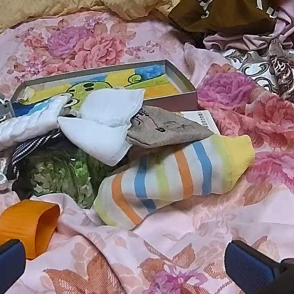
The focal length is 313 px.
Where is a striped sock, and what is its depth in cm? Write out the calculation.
Pixel: (176, 178)
Opposite edges: (93, 209), (253, 147)
Apparent size = sqrt((253 - 93)^2 + (209 - 147)^2) = 172 px
True size: about 19.6 cm
Distance from the camera = focal length * true size / apparent size = 313 * 19.6 / 172 = 35.7 cm
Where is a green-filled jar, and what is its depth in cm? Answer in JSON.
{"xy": [59, 176], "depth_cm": 38.5}
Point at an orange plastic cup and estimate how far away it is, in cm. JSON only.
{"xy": [29, 223], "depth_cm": 29.6}
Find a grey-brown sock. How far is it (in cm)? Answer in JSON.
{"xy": [164, 130], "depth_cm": 34.2}
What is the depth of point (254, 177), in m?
0.35
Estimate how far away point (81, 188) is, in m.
0.37
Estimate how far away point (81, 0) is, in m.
0.88
